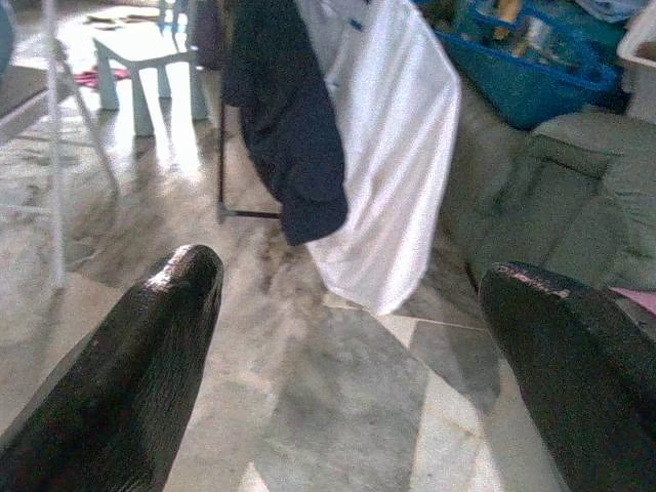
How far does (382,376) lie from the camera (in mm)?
941

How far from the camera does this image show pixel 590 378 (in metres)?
0.065

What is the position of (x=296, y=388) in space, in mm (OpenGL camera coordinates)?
(-73, -304, -894)

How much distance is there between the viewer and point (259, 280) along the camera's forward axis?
1.100 m

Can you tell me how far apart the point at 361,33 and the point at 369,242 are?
1.192 feet

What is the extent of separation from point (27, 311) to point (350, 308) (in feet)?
2.462

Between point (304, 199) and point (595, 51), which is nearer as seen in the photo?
point (304, 199)

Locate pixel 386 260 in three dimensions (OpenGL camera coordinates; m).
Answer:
(0.106, -0.026, -0.793)

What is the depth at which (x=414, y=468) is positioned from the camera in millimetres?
808

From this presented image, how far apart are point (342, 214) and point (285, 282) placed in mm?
513

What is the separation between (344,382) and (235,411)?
239 mm

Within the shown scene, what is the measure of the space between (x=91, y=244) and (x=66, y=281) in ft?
0.437

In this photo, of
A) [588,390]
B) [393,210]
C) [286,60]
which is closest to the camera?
[588,390]

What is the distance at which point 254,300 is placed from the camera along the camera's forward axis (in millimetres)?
1049

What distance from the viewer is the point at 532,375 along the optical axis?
8.0 centimetres

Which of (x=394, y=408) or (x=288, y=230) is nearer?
(x=288, y=230)

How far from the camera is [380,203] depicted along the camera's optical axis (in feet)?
2.462

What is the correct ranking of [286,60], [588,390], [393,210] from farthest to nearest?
1. [393,210]
2. [286,60]
3. [588,390]

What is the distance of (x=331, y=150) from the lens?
1.920 feet

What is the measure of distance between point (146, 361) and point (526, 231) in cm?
102.4

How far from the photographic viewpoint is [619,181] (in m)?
0.735

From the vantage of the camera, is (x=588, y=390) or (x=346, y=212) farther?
(x=346, y=212)

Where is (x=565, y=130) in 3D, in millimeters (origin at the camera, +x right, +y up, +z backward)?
(480, 238, -849)
